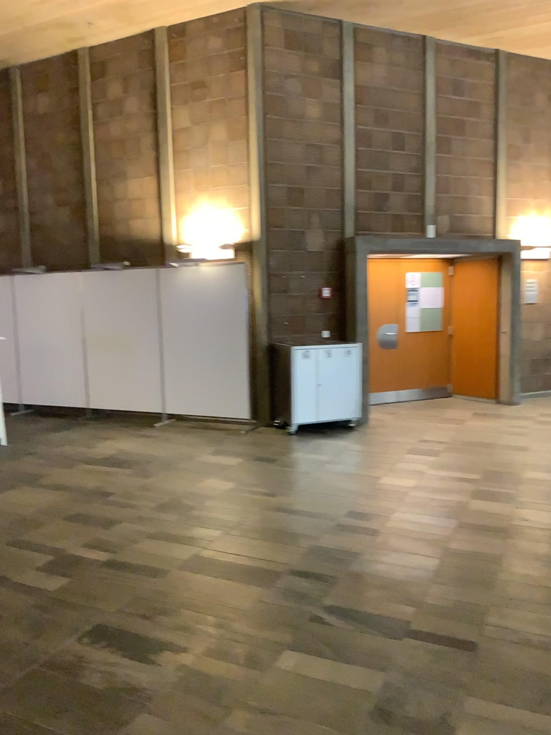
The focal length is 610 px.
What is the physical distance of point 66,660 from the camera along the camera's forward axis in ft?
8.54

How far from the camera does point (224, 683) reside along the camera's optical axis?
241 cm

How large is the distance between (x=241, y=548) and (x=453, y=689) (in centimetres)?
164

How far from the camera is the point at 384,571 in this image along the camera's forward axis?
11.1 feet

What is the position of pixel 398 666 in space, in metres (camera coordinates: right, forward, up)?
(0.50, 2.50, -1.23)

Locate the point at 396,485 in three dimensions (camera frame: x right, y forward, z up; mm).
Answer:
(950, 4883, -953)

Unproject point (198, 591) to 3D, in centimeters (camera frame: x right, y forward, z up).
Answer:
(-41, 318, -117)

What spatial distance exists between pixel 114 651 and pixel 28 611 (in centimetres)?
64

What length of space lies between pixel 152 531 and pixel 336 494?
4.76 ft

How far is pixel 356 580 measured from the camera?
3275 millimetres

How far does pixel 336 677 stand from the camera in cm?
244

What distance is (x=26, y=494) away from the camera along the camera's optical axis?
490 centimetres

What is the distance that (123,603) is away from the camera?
3.08 meters

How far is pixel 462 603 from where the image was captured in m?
3.00

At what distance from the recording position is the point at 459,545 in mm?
3684
